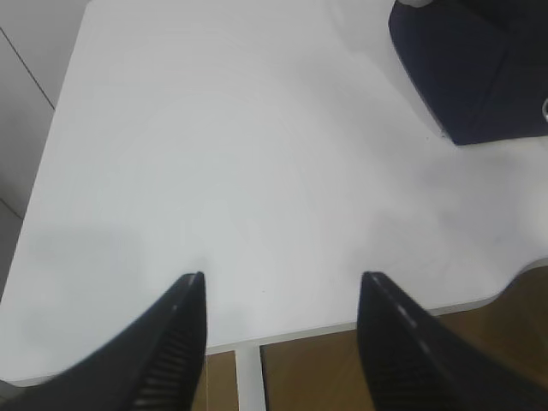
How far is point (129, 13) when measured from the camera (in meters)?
0.656

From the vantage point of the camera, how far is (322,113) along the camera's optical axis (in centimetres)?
48.2

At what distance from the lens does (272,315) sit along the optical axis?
13.53 inches

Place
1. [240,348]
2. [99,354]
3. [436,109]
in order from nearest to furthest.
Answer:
[99,354], [240,348], [436,109]

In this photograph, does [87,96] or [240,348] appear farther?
[87,96]

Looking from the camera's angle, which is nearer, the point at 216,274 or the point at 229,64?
the point at 216,274

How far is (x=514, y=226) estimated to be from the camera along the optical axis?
36.9 cm

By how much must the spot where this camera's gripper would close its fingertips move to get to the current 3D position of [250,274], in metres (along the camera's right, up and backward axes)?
(-0.023, -0.041, -0.247)

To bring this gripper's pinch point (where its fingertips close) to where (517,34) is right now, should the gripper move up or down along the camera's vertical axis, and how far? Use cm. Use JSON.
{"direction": "up", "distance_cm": 15.0}

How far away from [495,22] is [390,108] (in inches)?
5.92

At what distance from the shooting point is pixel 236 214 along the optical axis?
1.340 ft

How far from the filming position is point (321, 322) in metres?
0.336

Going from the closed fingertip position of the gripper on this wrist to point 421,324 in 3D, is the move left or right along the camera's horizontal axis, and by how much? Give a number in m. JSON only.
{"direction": "right", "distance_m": 0.028}

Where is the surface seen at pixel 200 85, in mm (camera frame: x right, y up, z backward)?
(-93, 135, -534)

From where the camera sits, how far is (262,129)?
47.6 cm

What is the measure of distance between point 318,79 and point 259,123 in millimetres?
102

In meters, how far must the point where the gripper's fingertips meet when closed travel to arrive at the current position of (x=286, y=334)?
0.229

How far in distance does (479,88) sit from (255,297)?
26.7 centimetres

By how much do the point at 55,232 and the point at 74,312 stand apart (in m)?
0.095

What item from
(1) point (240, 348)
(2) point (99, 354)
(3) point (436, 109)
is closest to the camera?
(2) point (99, 354)

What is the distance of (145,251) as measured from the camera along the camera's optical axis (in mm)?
393

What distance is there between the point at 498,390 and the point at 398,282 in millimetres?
296

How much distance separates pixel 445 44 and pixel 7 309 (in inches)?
18.35

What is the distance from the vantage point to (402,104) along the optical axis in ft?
1.567

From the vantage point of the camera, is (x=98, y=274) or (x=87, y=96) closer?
(x=98, y=274)

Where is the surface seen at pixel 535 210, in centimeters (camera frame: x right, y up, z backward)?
(23.1, -1.6, -37.5)

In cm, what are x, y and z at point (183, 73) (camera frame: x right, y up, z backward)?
(-11.8, 15.5, -55.2)
